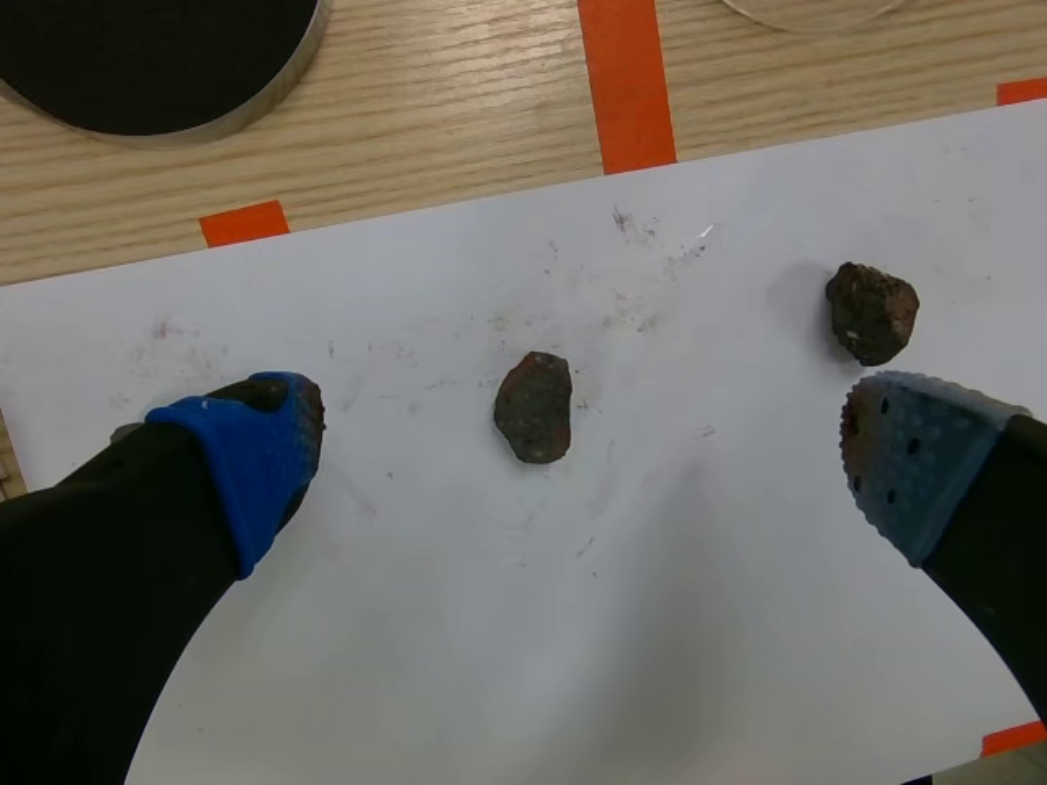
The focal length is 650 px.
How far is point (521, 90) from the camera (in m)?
0.163
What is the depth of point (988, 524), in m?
0.079
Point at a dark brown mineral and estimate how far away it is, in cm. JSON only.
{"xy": [532, 404], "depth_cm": 16.2}
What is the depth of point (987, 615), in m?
0.082
